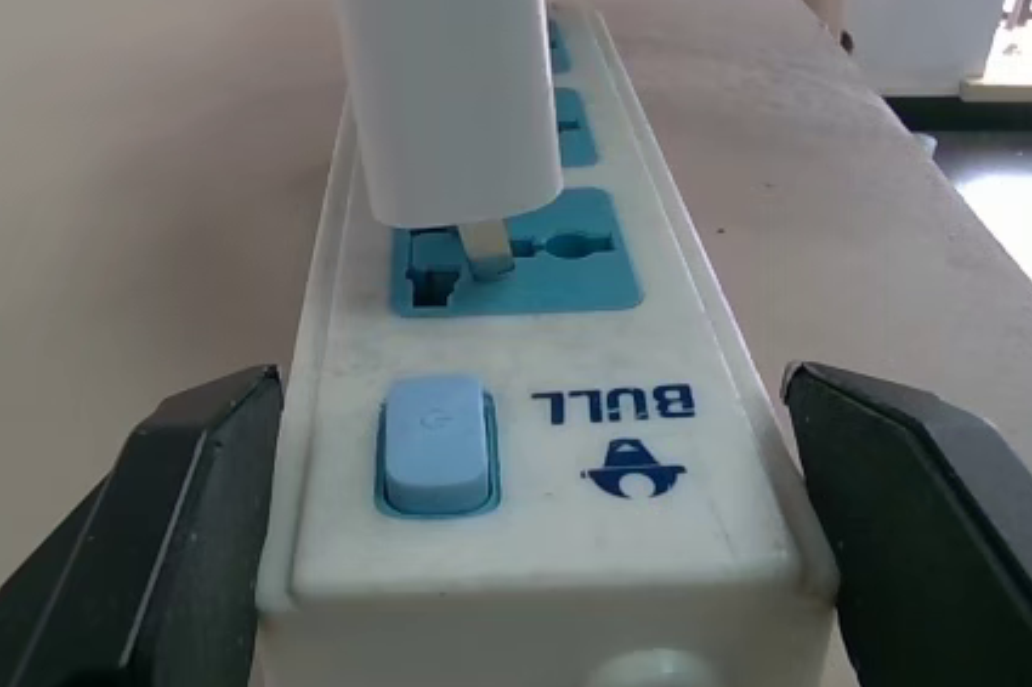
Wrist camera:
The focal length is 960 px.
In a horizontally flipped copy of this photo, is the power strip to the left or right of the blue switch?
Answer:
left
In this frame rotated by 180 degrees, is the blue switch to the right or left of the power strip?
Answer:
right
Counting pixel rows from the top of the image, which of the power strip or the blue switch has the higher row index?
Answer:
the power strip
